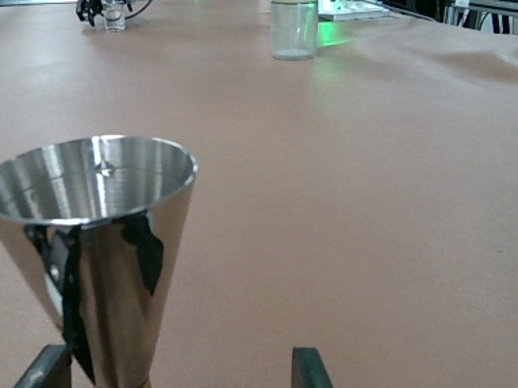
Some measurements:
<question>Where do I need to move, side to side and up and down, to be pointing at the metal jigger? A rough figure will do.</question>
<answer>left: 1 centimetre / up: 6 centimetres</answer>
